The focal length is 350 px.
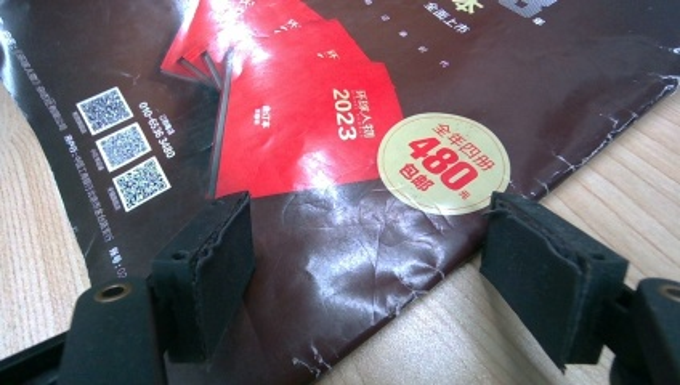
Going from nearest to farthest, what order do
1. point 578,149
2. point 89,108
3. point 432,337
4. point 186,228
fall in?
point 186,228, point 432,337, point 578,149, point 89,108

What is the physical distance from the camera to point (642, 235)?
10.6 cm

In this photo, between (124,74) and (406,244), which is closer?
(406,244)

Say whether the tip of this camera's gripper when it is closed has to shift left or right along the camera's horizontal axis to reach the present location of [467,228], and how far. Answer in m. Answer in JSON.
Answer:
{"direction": "right", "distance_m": 0.030}

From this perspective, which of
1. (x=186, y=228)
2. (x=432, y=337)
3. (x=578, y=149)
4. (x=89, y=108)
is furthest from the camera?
(x=89, y=108)

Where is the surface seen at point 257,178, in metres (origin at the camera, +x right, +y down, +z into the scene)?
(-0.027, -0.004, 0.114)

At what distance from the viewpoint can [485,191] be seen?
0.362 ft

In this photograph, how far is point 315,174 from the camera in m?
0.12

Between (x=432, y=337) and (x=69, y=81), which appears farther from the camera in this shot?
(x=69, y=81)

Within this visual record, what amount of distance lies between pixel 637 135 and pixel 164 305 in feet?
0.52

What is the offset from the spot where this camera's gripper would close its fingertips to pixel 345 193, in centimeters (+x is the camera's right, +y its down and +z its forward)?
(-0.7, -0.6, 0.1)

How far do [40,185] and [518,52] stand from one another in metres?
0.20

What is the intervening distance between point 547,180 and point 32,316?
168 mm

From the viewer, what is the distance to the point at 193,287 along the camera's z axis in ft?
0.20

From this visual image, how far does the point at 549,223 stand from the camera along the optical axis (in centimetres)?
7.3

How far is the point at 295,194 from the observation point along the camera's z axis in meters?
0.11

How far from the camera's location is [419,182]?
0.374 ft

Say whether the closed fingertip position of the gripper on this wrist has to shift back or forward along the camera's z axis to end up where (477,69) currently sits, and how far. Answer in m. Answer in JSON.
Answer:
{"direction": "forward", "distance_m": 0.027}

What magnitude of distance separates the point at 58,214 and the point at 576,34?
0.22 m

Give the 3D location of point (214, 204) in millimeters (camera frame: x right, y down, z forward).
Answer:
(-30, 3, 82)

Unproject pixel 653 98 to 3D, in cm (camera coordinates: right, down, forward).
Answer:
(11.5, -3.4, 12.6)

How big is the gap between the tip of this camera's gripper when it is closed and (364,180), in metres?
0.01

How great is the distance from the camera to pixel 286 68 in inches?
5.80

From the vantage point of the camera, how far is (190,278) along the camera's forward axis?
0.06m

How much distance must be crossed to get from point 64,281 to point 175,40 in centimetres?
11.2

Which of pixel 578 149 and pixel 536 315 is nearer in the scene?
pixel 536 315
